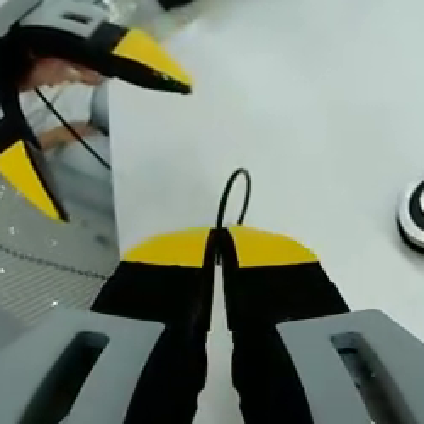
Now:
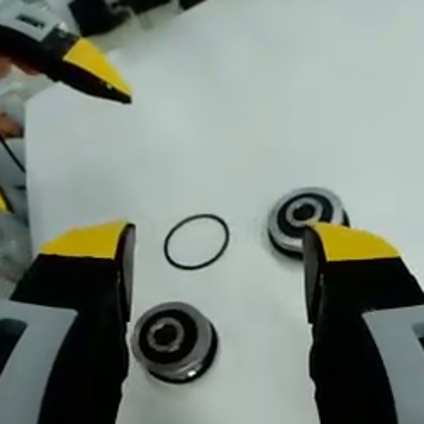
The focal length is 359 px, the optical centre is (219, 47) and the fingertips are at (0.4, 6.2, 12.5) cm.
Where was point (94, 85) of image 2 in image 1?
[149, 78]
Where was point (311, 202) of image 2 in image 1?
out of view
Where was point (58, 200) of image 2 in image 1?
[143, 199]
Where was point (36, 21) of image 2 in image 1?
[82, 17]
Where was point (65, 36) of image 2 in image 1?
[114, 29]
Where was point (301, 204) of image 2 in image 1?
out of view
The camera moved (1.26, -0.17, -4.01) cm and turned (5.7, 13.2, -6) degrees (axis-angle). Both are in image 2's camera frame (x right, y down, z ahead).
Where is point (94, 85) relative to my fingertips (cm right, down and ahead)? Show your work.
Match in image 1: (149, 78)
Lens distortion: too large to triangulate
Depth ≈ 19.5 cm
Right of the camera ≈ -7.2 cm
Down from the camera ≈ 2.2 cm
Offset = (right, down, depth) − fingertips = (-7.2, 2.2, 19.5) − (0.4, 6.2, 12.5) = (-7.6, -4.0, 7.0) cm
Between the fingers? no
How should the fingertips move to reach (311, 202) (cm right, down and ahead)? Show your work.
Match in image 1: out of view, so can't triangulate
Depth ≈ 17.8 cm
Right of the camera ≈ 5.0 cm
Down from the camera ≈ 8.4 cm
Offset = (right, down, depth) − fingertips = (5.0, 8.4, 17.8) − (0.4, 6.2, 12.5) = (4.6, 2.2, 5.3) cm
Between the fingers? no
